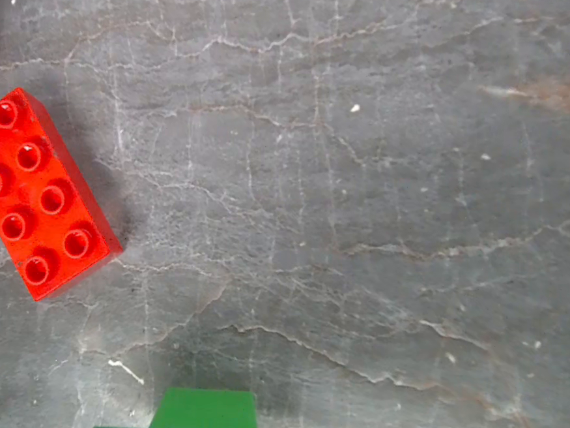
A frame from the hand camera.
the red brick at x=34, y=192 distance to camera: 137 millimetres
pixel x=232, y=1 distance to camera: 168 millimetres
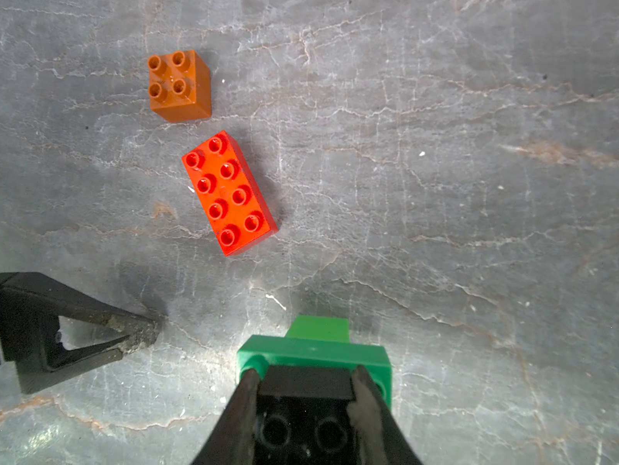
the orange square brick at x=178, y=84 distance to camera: 159 millimetres
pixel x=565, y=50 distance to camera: 149 millimetres
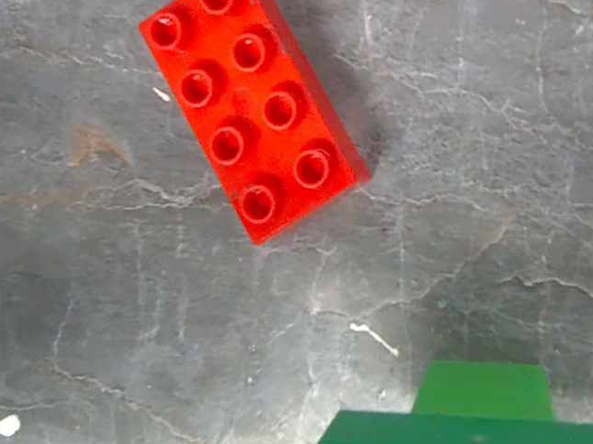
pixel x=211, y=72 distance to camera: 167 millimetres
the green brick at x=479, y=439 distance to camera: 113 millimetres
